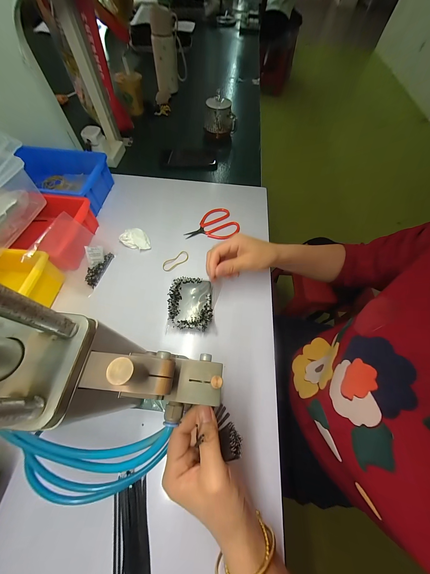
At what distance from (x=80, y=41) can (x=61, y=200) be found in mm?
362

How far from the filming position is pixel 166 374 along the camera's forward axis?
13.2cm

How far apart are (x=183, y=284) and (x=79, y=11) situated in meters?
0.613

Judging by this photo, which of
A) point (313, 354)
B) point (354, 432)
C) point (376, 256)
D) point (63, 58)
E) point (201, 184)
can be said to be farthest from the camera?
point (63, 58)

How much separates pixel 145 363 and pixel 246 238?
23.6cm

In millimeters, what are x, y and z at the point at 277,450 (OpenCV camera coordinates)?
(82, 213, 256)

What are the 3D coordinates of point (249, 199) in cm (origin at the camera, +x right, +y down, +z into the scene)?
(9.1, -23.3, 52.3)

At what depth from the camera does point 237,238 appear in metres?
0.300

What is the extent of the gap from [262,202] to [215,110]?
12.41 inches

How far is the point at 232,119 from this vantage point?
59.2 centimetres

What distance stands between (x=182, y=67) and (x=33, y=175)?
27.44 inches

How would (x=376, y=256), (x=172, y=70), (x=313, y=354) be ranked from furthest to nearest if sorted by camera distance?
(x=172, y=70)
(x=313, y=354)
(x=376, y=256)

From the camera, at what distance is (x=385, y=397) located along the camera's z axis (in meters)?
0.203

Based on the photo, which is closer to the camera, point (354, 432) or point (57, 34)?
point (354, 432)

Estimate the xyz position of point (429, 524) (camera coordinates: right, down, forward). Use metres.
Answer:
(0.161, 0.178, 0.147)

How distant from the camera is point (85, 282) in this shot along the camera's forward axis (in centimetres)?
34.0

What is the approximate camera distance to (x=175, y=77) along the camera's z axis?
0.735 m

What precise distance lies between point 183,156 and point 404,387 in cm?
78.5

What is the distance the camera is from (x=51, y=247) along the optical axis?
1.017ft

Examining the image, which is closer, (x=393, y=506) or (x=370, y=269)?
(x=393, y=506)

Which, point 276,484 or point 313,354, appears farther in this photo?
point 313,354

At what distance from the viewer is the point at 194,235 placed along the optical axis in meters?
0.411

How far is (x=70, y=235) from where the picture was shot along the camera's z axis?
1.063 feet
